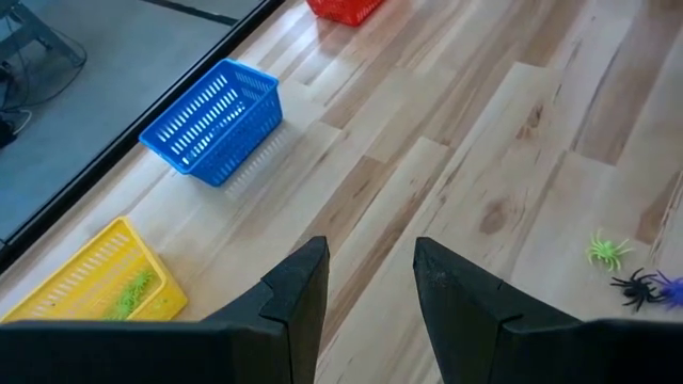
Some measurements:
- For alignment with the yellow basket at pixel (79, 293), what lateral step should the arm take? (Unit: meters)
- 0.286 meters left.
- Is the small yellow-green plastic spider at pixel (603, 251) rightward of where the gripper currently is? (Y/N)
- Y.
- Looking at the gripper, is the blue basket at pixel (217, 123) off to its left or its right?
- Left.
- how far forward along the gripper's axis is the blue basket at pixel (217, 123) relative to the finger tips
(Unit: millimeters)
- 385 millimeters.
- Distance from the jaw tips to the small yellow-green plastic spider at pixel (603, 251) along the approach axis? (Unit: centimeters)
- 14.9 centimeters.
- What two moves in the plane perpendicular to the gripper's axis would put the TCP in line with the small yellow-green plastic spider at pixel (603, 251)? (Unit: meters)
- 0.200 meters right; 0.082 meters down.
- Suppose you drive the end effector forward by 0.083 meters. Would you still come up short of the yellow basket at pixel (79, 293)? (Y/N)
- Y.
